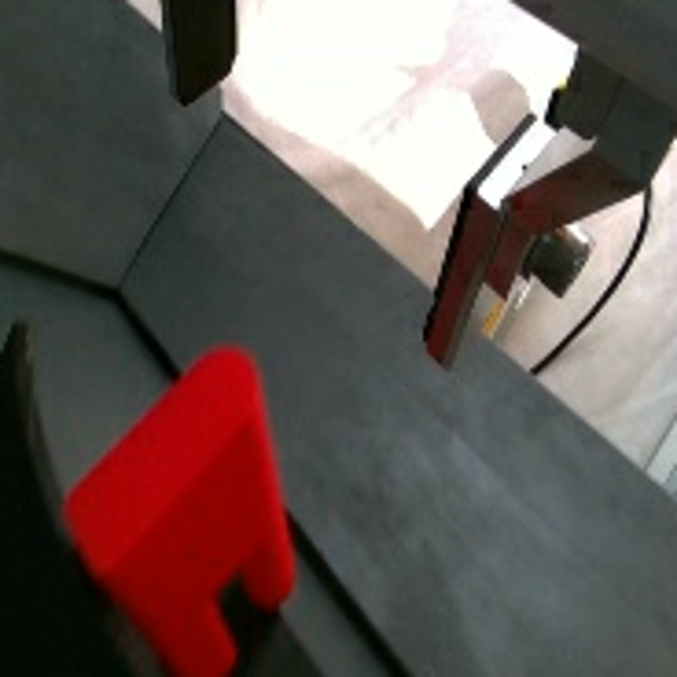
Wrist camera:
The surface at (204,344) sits 43 cm from the camera.
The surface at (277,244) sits 49 cm from the camera.
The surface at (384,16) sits 63 cm from the camera.
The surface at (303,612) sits 31 cm from the camera.
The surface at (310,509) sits 37 cm from the camera.
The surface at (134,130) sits 48 cm from the camera.
